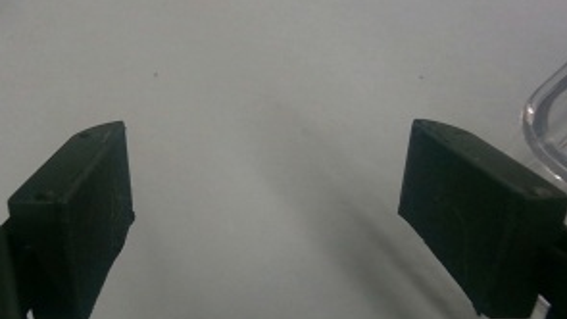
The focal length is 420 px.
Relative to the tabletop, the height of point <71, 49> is 0 mm.
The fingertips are 42 mm off the tabletop.
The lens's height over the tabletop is 147 mm.
